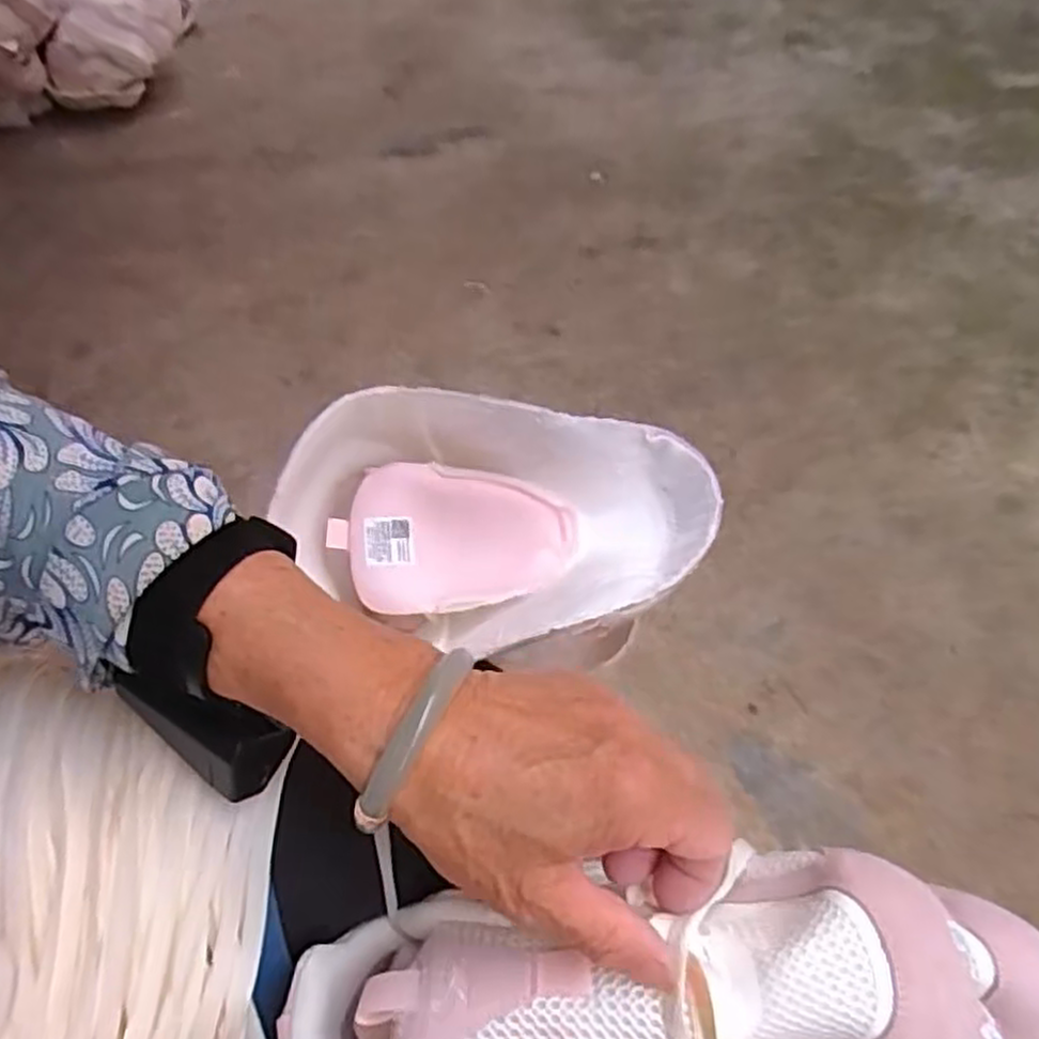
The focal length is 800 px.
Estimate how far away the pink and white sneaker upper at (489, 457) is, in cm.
39.6
